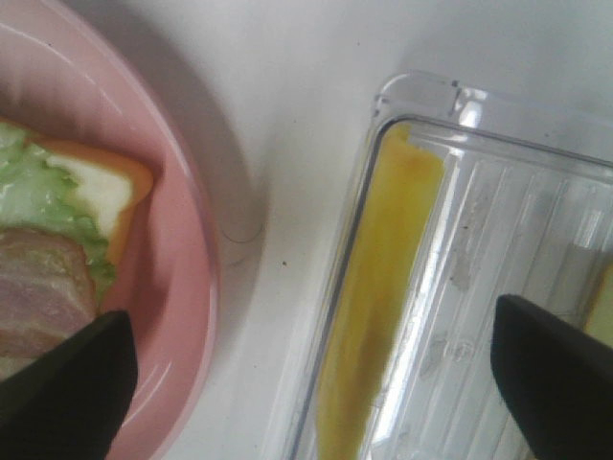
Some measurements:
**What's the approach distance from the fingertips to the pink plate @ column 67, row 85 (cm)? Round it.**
7 centimetres

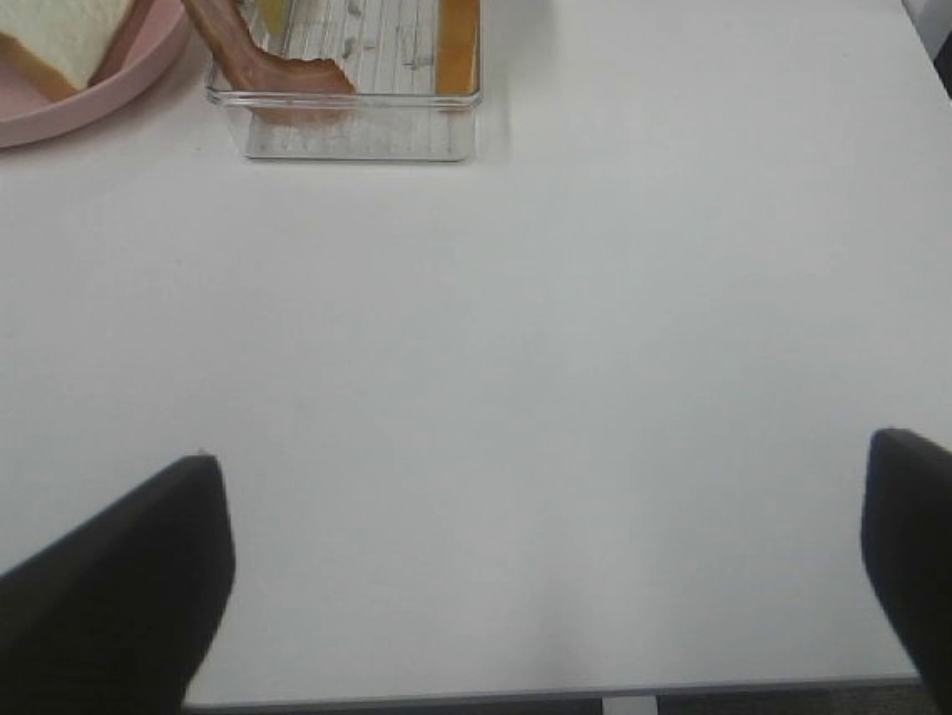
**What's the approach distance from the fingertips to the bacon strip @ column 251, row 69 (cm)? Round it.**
34 centimetres

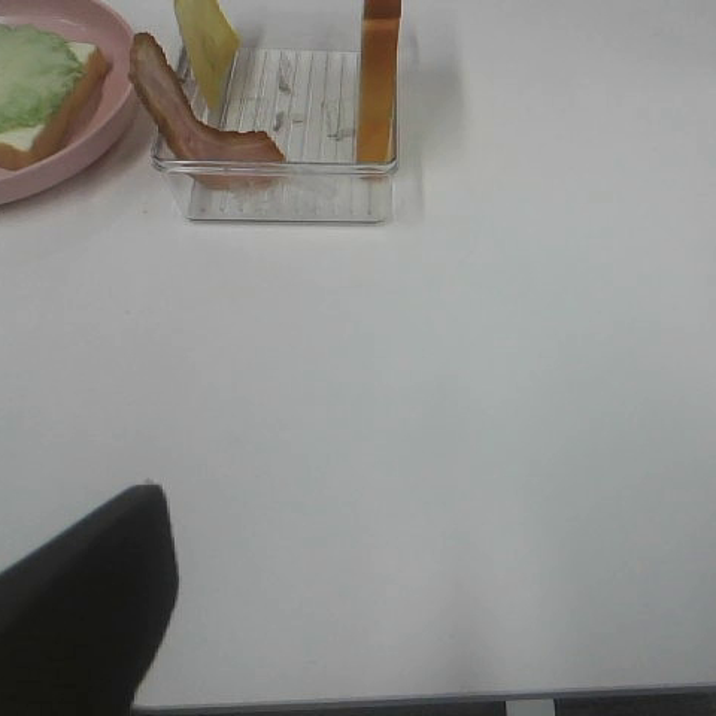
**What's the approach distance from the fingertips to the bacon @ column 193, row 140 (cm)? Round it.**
34 centimetres

